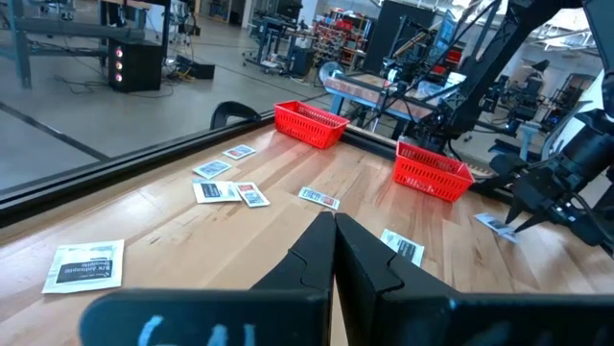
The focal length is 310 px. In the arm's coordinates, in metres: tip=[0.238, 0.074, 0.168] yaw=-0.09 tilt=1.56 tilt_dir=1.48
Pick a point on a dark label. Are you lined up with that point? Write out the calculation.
Dark label: at (86, 270)
Going straight down, the gripper lands: below the image
Gap right in the image ≈ -0.163 m
Gap up in the image ≈ 0.115 m
Image right, in the arm's axes = (cos(yaw), sin(yaw)) = (cos(-0.09), sin(-0.09)) = (0.996, -0.090)
Image up, in the arm's axes = (-sin(yaw), cos(yaw)) = (0.090, 0.996)
Move = gap right · image right + gap up · image up = -0.163 · (0.996, -0.090) + 0.115 · (0.090, 0.996) = (-0.152, 0.129) m
New position = tip + move = (0.238, 0.074) + (-0.152, 0.129) = (0.086, 0.203) m
Length of the move = √((-0.152)² + 0.129²) = 0.199 m
Lined up (within 0.02 m)? 0.199 ≥ 0.02, so no
